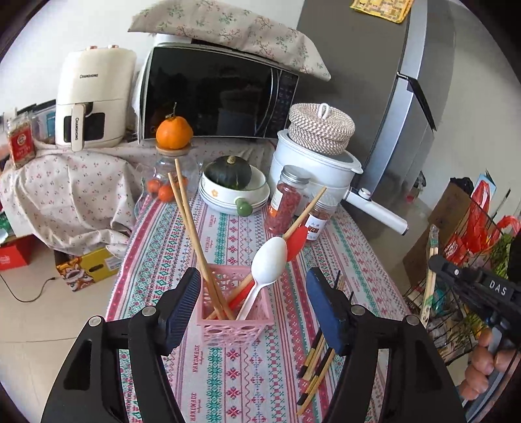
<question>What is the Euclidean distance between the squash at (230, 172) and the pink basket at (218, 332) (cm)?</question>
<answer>about 32.4 centimeters</answer>
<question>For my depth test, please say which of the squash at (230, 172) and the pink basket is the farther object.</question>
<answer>the squash</answer>
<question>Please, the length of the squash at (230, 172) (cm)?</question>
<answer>about 10.6 centimeters</answer>
